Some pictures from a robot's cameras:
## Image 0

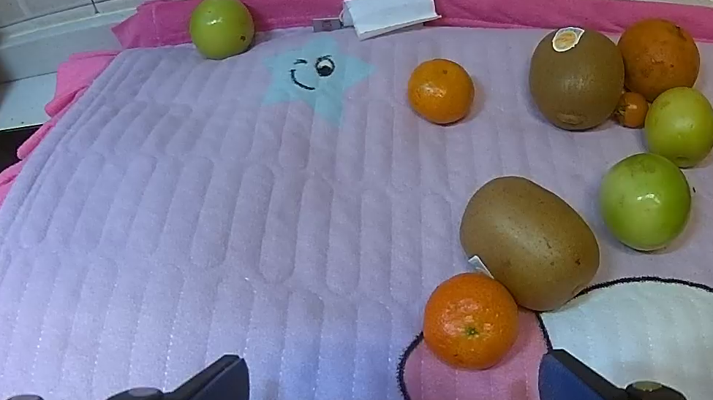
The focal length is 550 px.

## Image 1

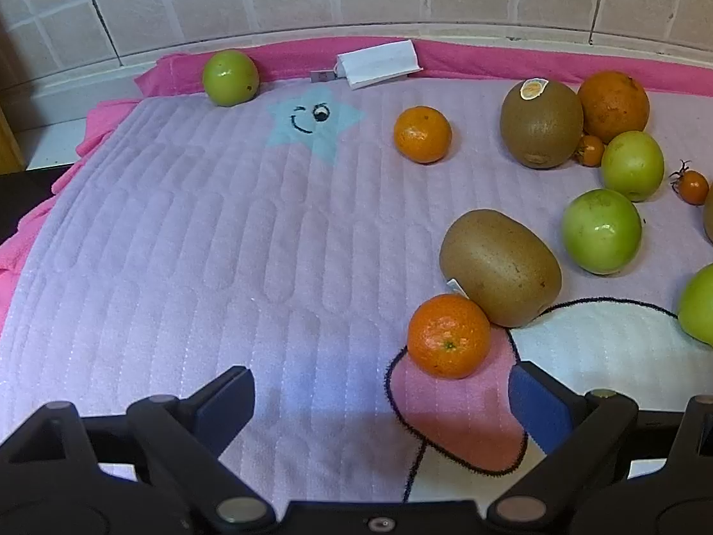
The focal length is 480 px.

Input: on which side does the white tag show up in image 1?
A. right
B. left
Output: A. right
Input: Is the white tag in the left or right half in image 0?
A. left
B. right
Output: B. right
